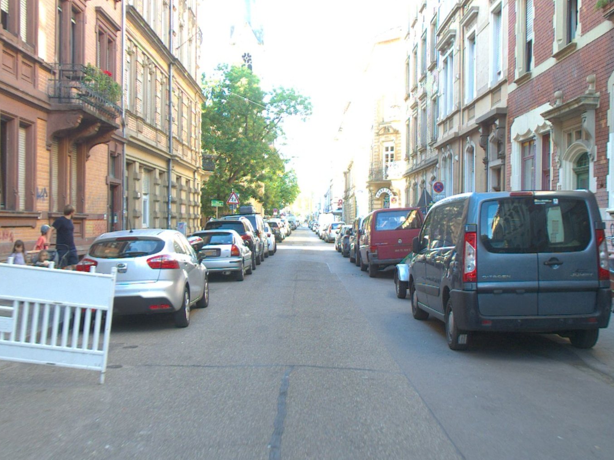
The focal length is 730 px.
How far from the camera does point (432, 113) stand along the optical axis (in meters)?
33.6

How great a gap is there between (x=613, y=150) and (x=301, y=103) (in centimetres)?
4134

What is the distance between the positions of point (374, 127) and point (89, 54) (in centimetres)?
4048

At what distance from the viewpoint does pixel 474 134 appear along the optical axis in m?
25.5

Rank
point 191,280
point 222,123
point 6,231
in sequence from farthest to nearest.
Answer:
point 222,123 → point 6,231 → point 191,280

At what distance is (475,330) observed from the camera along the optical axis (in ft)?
30.0

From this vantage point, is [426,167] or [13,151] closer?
[13,151]

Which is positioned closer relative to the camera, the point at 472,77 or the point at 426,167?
the point at 472,77

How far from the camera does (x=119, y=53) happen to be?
23534 millimetres

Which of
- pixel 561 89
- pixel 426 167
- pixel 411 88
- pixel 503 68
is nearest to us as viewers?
pixel 561 89

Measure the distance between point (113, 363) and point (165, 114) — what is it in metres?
25.1

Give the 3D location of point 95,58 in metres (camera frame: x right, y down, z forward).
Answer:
(-6.13, -4.74, 20.85)

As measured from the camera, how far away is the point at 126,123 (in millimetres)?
24544

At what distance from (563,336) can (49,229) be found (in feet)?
33.0

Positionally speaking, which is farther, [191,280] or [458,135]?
[458,135]

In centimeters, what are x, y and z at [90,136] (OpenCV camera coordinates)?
(-562, -232, 1873)

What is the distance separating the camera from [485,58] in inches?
942

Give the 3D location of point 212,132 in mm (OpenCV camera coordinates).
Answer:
(-8079, -7981, 62042)

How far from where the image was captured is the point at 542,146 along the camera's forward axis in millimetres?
18448

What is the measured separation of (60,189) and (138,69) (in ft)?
30.1

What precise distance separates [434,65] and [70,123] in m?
19.9

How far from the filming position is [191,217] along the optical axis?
3870cm

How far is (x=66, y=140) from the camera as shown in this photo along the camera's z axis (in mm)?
18507
